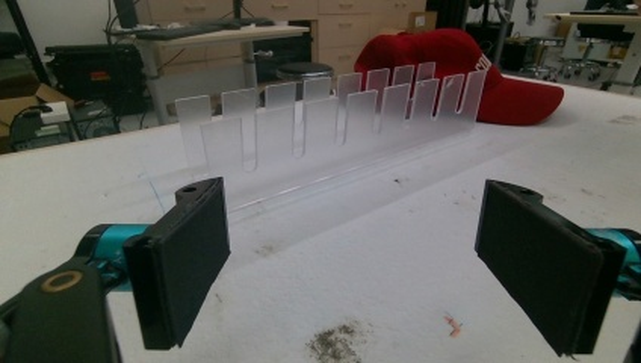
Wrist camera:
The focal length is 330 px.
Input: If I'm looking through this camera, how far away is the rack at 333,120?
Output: 25 centimetres.
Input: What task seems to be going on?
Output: Possibly reaching toward items on a table
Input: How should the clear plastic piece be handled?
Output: Grip gently, avoid bending the prongs
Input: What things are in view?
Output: A clear slotted plastic rack, a red cap, a white table, black gripper fingers, and a stool, desks and drawers in the background.
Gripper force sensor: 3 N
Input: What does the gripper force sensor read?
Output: The gripper force sensor reads 3 N.
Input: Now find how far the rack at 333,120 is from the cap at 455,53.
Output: 26 centimetres.
